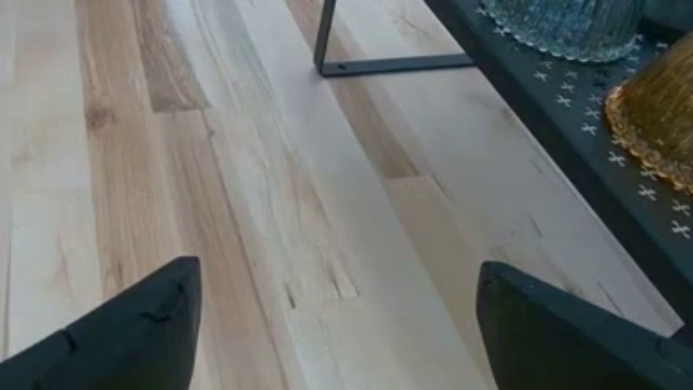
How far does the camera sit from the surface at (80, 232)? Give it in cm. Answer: 31.0 cm
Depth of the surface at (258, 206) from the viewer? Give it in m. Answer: 0.350 m
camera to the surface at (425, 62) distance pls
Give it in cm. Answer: 48.7 cm
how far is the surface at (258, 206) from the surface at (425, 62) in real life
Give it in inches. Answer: 8.4 in
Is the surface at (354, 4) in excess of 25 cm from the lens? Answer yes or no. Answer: yes
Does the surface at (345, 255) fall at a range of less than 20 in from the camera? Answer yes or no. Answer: yes
